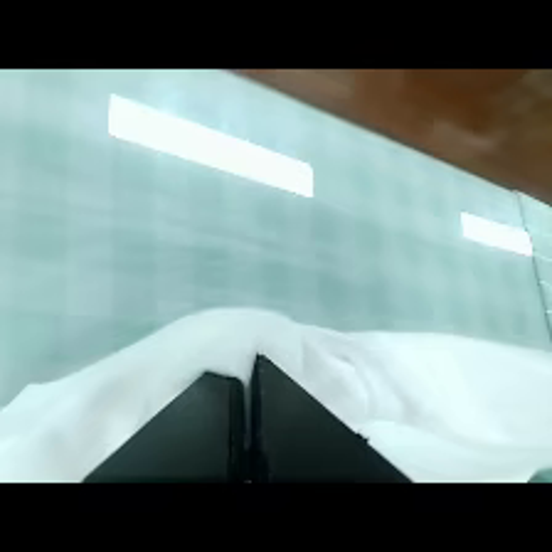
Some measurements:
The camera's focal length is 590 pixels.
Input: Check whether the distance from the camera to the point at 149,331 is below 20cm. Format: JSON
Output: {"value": false}
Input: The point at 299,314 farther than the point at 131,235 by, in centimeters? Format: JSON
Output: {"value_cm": 8.9}
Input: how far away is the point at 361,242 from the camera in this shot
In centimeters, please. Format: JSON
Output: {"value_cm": 68.0}
